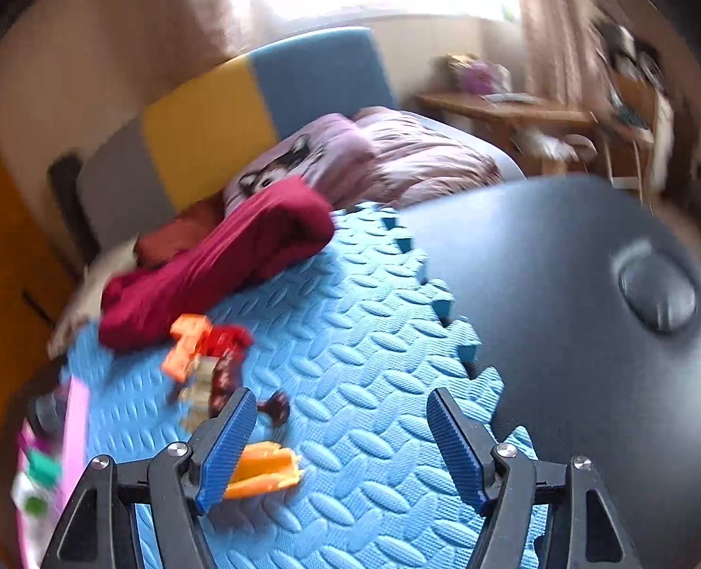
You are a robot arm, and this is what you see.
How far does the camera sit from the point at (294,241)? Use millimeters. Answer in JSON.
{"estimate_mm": 267}
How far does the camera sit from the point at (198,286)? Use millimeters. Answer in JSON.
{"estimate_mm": 256}
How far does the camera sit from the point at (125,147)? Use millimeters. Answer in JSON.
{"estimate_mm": 643}
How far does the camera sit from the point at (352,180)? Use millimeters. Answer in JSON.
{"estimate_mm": 464}
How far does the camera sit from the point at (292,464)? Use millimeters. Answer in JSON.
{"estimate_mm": 141}
